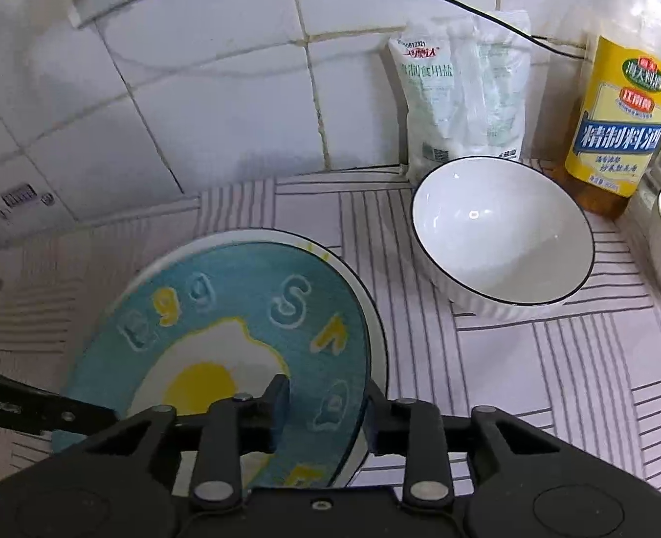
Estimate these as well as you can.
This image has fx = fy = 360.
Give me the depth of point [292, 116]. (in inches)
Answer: Roughly 11.6 inches.
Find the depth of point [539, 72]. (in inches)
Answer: 9.7 inches from the camera.
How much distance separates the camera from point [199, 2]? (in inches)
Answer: About 8.0 inches from the camera.
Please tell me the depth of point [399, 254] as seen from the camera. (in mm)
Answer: It's about 268 millimeters away.
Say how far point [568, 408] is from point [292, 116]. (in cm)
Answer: 30.4 centimeters
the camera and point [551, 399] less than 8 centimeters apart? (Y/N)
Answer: N
